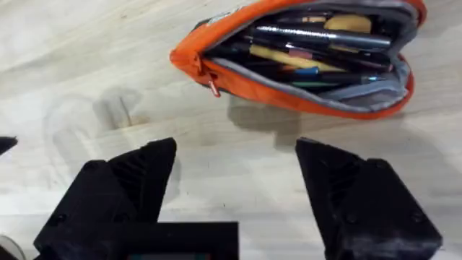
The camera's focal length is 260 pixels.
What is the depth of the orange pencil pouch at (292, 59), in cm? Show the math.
Physical size: about 21.6 cm
Edges: (170, 59), (404, 59)
Apparent size = 404 - 170 = 234 px
Distance from the camera = focal length * physical size / apparent size = 260 * 21.6 / 234 = 24.0 cm
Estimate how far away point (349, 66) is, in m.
0.24
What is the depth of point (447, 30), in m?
0.24
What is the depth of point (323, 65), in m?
0.25
